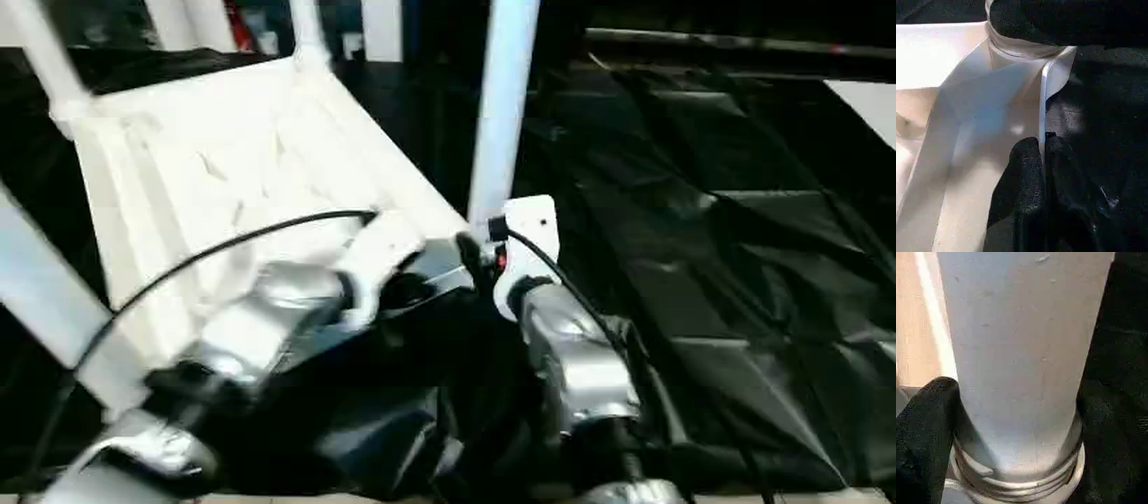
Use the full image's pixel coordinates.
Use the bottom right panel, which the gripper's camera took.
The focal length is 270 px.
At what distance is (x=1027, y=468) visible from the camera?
3.74 inches

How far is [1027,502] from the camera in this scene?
0.315 feet

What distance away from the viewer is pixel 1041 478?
0.10 m

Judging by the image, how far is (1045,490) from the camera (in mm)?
97

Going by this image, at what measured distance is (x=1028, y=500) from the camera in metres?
0.10

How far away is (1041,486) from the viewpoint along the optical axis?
0.318 ft
